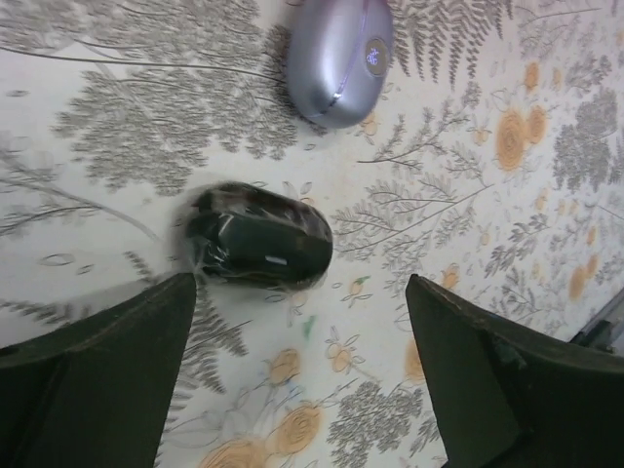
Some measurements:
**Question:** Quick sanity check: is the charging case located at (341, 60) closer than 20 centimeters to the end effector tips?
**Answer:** yes

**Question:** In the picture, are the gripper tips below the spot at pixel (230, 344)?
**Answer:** no

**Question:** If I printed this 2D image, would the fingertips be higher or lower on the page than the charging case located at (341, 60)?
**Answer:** lower

